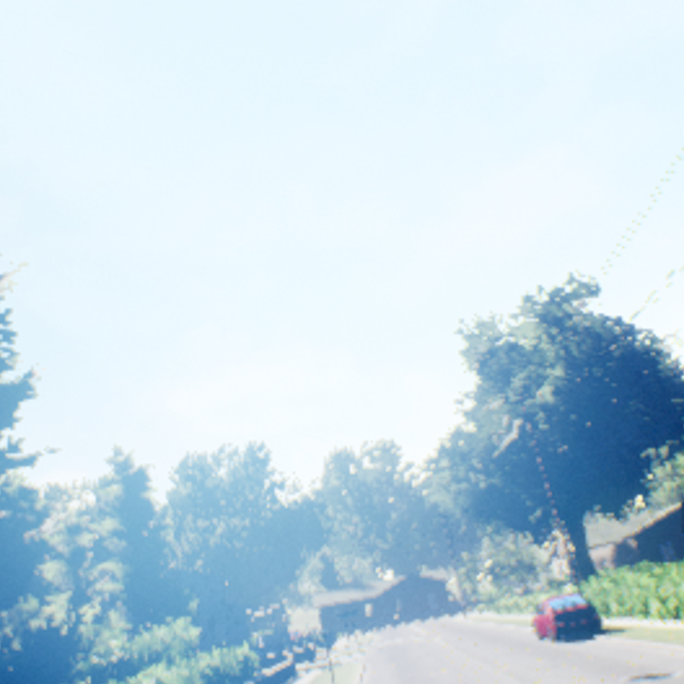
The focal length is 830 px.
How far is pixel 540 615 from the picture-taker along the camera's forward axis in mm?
35197

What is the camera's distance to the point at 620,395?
215 feet

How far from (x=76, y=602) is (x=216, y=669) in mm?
51403

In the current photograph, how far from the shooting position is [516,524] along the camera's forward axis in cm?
7131

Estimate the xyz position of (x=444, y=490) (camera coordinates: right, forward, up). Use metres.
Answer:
(7.92, 70.82, -12.34)

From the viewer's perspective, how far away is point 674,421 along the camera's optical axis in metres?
72.8

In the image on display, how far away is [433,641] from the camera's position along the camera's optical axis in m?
51.7

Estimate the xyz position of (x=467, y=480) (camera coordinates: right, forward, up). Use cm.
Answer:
(959, 6924, -1118)

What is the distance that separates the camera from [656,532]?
270 ft

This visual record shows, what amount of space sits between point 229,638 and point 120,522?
2540cm

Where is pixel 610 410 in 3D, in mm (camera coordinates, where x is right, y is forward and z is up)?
(18620, 62587, -4883)

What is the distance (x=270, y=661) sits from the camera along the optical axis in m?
55.2

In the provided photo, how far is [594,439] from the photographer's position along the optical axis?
63777 millimetres

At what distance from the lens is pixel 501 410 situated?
231 feet
